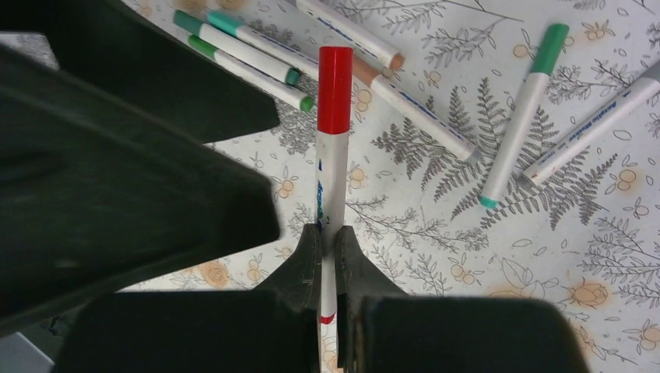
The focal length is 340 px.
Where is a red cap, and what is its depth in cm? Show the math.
Location: (335, 56)
Endpoints: (333, 134), (336, 47)
Apparent span = sqrt((336 - 333)**2 + (134 - 47)**2) = 87 px
True span ~ 3.0 cm
Distance from the camera = focal length * true span / apparent span = 340 * 3.0 / 87 = 11.7 cm
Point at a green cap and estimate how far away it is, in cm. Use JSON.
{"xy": [551, 47], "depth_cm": 20.8}
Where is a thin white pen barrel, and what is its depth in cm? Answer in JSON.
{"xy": [265, 62], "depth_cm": 26.3}
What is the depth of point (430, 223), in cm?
25.6
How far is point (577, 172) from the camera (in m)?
0.222
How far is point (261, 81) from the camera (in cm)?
26.7
